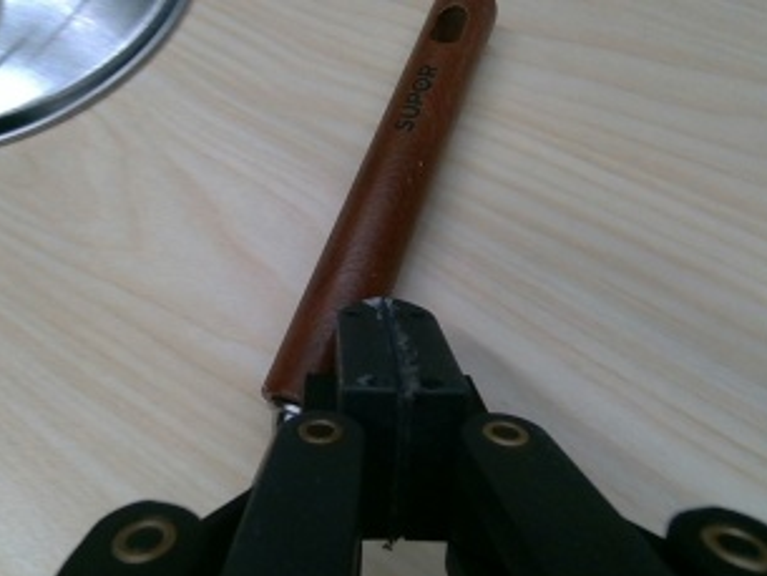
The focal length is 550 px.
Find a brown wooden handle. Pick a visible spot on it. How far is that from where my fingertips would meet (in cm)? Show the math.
Where the fingertips would meet: pixel (369, 333), depth ≈ 11.2 cm
Brown wooden handle: pixel (358, 267), depth ≈ 10.2 cm
Forward = object depth - fingertip depth = 10.2 - 11.2 = -1.0 cm
Right of the fingertips ≈ -0.3 cm
Down from the fingertips ≈ -1.3 cm
Straight-line distance = √(forward² + right² + down²) = √((-1.0)² + (-0.3)² + (-1.3)²) = 1.7 cm
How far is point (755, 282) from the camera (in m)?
0.124
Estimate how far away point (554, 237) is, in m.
0.132
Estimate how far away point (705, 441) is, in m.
0.112
